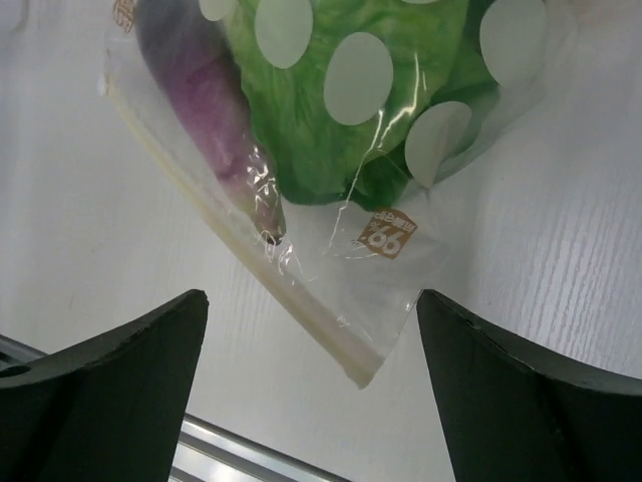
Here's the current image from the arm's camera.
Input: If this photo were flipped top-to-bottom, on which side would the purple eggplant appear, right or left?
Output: left
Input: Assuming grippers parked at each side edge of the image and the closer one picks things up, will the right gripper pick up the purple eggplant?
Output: no
